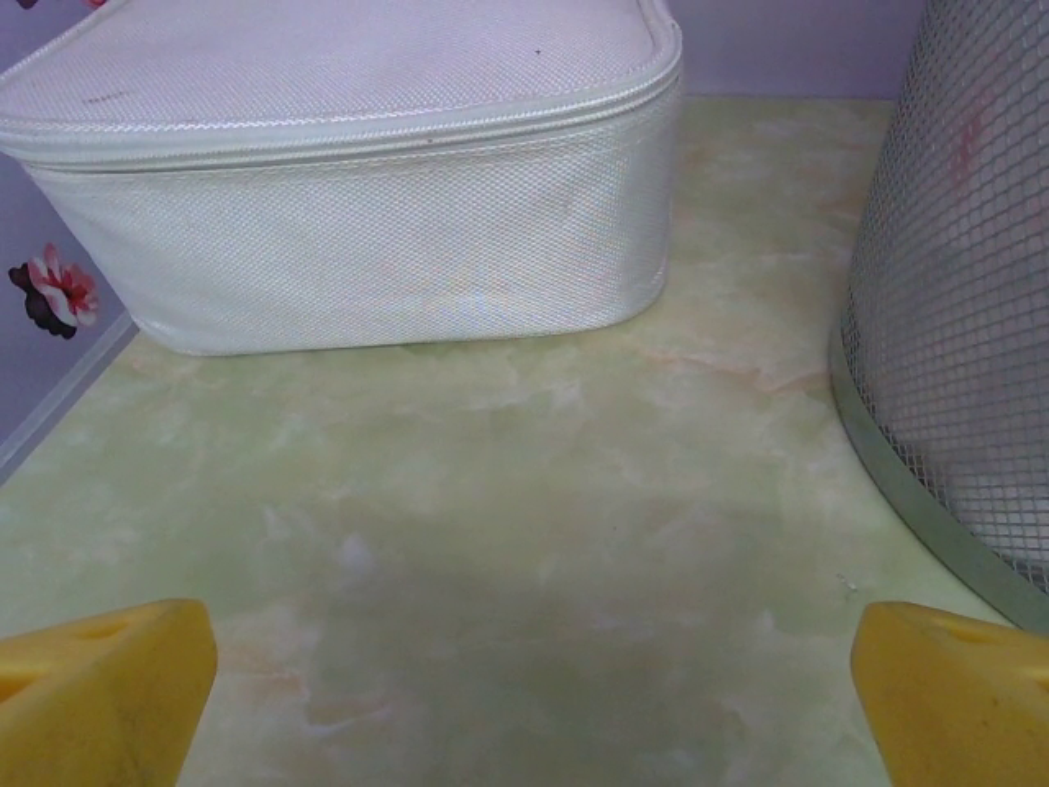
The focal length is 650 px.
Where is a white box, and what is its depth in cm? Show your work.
Location: (363, 187)
Endpoints: (31, 177), (672, 177)
Size in the image = 672 − 31 = 641 px
True size ≈ 20.7 cm
Depth = focal length × true size ÷ size in the image = 650 × 20.7 ÷ 641 = 21.0 cm
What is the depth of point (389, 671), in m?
0.17
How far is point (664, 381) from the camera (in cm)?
22.5
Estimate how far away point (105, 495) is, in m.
0.21
